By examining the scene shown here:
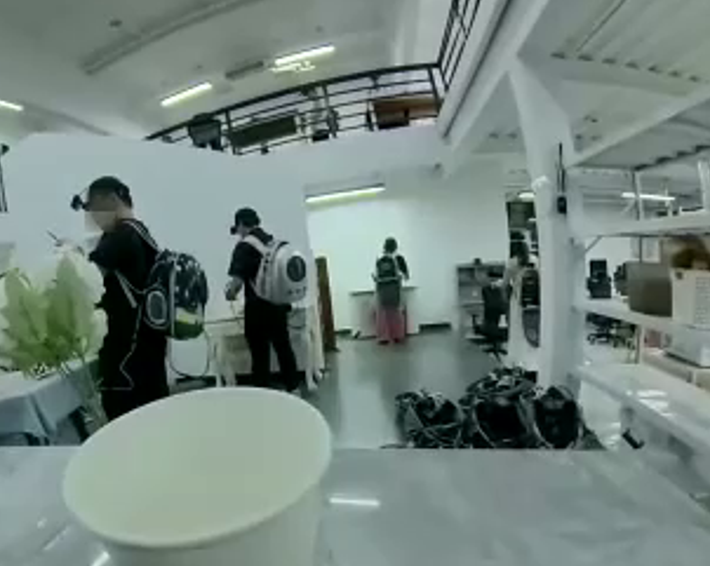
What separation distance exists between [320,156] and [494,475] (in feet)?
16.079

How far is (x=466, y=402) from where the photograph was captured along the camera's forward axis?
7.297ft

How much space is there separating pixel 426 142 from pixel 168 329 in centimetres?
447.1

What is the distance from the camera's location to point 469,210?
5489 mm

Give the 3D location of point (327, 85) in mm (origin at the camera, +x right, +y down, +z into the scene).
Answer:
(-218, -2705, 5041)

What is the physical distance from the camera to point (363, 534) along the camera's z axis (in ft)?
0.921

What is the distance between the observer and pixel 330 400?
2763mm

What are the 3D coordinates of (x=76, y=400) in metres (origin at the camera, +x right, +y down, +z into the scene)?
(-1.175, 0.446, 1.152)

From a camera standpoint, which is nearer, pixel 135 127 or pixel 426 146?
pixel 426 146

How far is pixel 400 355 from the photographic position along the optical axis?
4190 mm

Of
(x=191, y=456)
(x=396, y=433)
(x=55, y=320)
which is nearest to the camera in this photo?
(x=191, y=456)

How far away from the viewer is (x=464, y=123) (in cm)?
411.5

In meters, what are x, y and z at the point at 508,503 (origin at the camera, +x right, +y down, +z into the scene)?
(0.173, 0.205, 0.330)

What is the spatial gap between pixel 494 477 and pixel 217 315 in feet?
11.025

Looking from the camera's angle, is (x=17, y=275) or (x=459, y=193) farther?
(x=459, y=193)

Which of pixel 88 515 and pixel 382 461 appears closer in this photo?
pixel 88 515

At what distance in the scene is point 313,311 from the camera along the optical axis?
336.9 cm

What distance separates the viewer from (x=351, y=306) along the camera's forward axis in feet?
17.127

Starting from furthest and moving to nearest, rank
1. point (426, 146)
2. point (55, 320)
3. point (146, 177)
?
point (426, 146)
point (146, 177)
point (55, 320)

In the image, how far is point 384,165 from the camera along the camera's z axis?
196.52 inches

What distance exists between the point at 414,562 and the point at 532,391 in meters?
2.442

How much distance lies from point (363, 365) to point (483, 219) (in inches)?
115.63

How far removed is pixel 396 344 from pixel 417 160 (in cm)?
237.1
